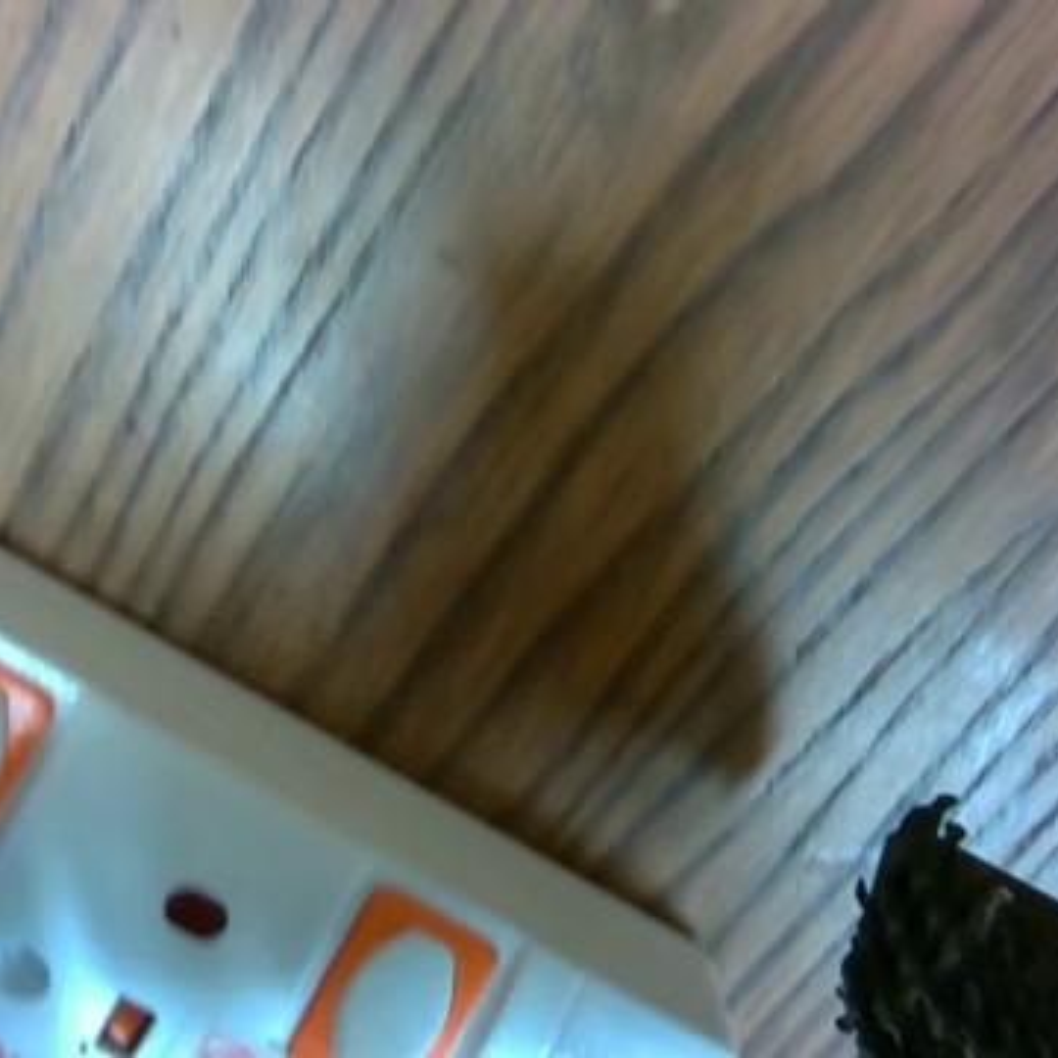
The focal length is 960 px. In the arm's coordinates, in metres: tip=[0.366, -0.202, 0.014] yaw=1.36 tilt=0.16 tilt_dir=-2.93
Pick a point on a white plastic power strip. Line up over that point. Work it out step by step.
White plastic power strip: pixel (239, 900)
Spot straight below the gripper: (420, 797)
Error right in the picture ≈ -0.019 m
Error up in the picture ≈ -0.007 m
Picture right, in the arm's axes = (cos(yaw), sin(yaw)) = (cos(1.36), sin(1.36)) = (0.209, 0.978)
Picture up, in the arm's axes = (-sin(yaw), cos(yaw)) = (-0.978, 0.209)
Move = error right × picture right + error up × picture up = -0.019 × (0.209, 0.978) + (-0.007) × (-0.978, 0.209) = (0.003, -0.020) m
Goal = tip + move = (0.366, -0.202) + (0.003, -0.020) = (0.369, -0.222) m
Distance to move = √(0.003² + (-0.020)²) = 0.02022 m
Already lined up (within 0.02 m)? 0.02022 ≥ 0.02, so no
